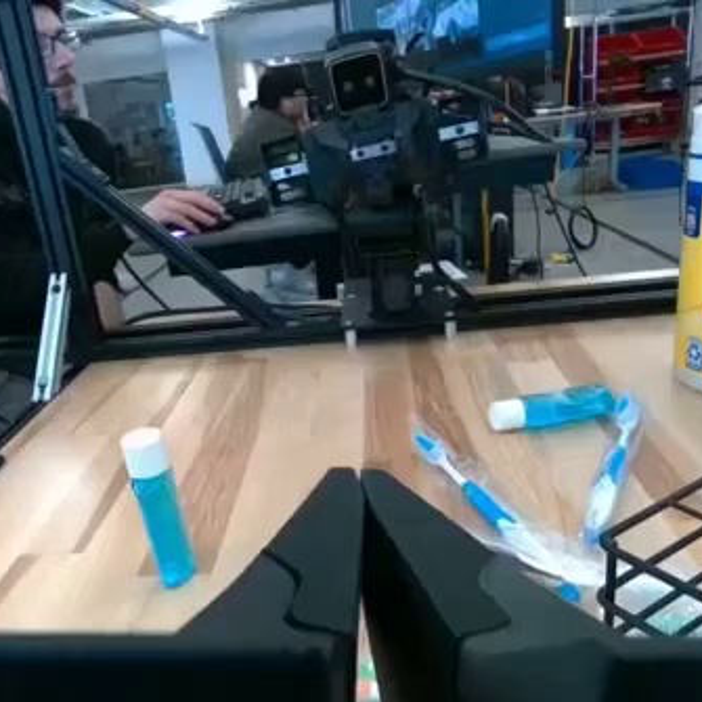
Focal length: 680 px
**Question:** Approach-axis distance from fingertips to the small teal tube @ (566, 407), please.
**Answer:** 378 mm

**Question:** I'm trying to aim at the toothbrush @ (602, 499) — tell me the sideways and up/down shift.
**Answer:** 177 mm right, then 159 mm down

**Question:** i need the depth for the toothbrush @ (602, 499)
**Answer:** 415 mm

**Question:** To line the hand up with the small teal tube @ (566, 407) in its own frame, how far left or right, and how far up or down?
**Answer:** 194 mm right, then 144 mm down

